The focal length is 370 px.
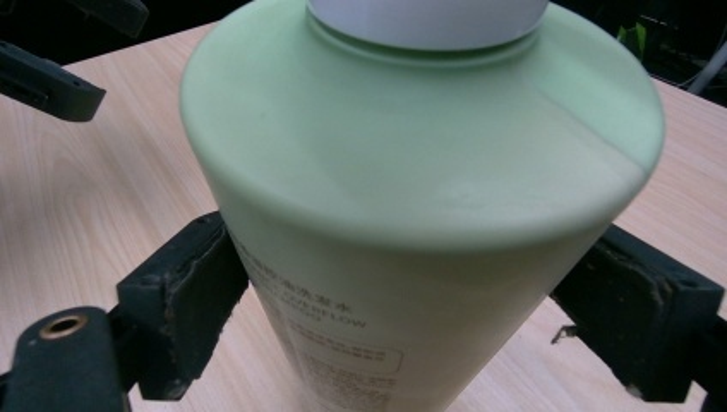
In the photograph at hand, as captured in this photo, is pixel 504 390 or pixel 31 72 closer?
pixel 31 72

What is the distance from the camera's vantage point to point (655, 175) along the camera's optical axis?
1.000ft

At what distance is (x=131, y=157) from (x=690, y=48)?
215.1cm

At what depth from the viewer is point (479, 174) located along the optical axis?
47 mm

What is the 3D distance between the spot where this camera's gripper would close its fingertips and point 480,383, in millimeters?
135

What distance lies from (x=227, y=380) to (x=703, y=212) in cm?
35.5

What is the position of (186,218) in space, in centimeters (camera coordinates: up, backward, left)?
(-0.8, -26.6, 12.6)

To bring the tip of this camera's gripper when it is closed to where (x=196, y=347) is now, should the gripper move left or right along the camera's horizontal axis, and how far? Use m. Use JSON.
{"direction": "left", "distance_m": 0.041}

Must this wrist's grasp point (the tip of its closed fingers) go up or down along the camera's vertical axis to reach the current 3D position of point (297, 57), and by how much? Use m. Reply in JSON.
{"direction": "up", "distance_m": 0.031}

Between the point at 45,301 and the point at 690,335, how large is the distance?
29.8 cm

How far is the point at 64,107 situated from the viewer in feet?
0.569

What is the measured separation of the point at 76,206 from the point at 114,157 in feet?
0.176

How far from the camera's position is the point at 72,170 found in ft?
0.963

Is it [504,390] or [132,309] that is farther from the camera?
[504,390]

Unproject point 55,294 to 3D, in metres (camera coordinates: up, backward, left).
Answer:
(-0.054, -0.227, 0.188)

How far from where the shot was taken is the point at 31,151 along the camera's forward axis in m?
0.306

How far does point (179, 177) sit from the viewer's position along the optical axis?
0.292m

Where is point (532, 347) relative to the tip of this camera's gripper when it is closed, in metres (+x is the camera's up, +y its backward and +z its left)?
(-0.073, -0.101, -0.089)

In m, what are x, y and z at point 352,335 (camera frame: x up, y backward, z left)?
(-0.022, -0.063, 0.002)

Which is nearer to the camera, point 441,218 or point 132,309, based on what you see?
point 441,218

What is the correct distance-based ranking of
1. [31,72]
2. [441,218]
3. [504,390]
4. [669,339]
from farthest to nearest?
[504,390] > [31,72] > [669,339] > [441,218]

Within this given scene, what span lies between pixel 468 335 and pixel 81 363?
0.196ft

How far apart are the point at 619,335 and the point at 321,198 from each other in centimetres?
6.6

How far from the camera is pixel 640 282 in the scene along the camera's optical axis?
67 millimetres

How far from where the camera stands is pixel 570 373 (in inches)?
8.05

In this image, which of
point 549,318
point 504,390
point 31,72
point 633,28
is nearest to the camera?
point 31,72

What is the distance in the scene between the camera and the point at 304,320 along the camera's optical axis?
0.217ft
